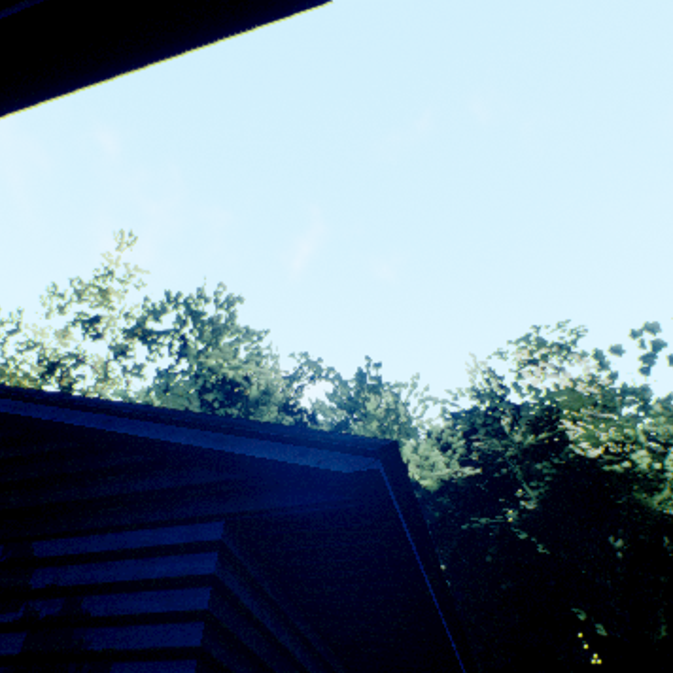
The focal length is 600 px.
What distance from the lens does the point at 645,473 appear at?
55.6ft

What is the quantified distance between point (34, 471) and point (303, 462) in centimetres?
282

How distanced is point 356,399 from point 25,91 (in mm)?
21023

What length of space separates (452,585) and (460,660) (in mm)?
15100

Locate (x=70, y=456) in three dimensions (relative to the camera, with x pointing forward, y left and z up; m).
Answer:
(5.00, 2.27, -1.05)

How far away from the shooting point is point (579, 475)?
18.4m

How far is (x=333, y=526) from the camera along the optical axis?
405 cm

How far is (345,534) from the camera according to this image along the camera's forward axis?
13.5 feet

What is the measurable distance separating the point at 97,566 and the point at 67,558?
0.30m

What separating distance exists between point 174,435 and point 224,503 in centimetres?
60

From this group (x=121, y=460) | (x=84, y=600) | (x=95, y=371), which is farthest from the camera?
(x=95, y=371)

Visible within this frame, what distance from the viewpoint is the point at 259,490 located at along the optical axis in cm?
414

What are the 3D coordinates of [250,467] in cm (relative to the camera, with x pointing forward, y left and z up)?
(413, 61, -95)

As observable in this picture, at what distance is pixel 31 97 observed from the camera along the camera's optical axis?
7.21 feet

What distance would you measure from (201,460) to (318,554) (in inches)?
44.3

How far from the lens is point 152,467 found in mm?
4617

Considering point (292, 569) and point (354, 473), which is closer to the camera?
point (354, 473)

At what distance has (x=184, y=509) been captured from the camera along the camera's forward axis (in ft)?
13.8

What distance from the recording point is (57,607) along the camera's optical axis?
3.88 m

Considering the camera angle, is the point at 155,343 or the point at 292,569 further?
the point at 155,343

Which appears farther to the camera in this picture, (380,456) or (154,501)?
(154,501)

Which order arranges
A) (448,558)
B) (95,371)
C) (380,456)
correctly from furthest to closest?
(95,371) > (448,558) > (380,456)

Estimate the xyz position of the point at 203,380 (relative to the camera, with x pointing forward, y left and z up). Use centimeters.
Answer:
(2326, 517, -189)
